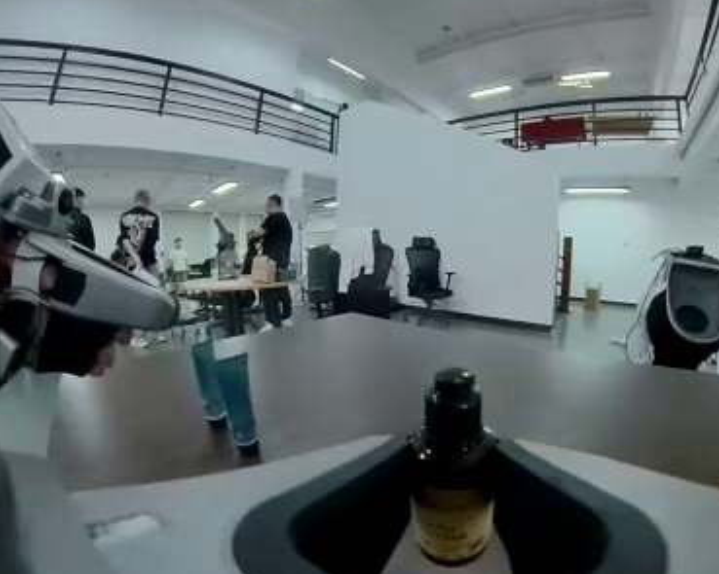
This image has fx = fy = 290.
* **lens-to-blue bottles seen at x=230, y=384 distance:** 1.0 feet
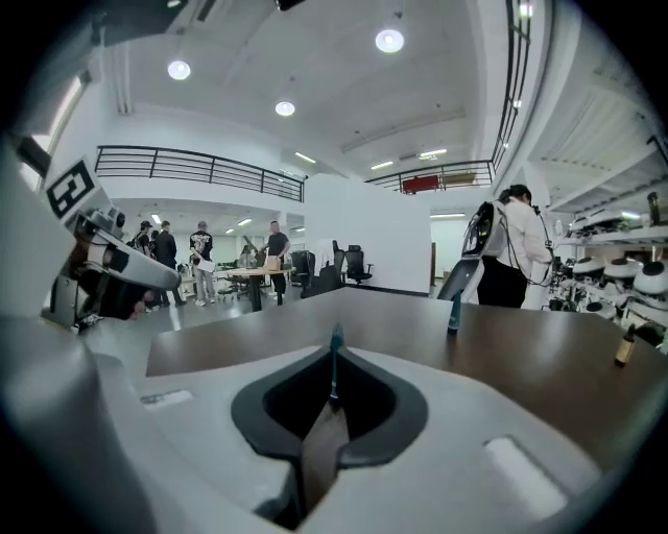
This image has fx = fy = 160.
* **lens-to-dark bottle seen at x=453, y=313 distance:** 1.0 feet
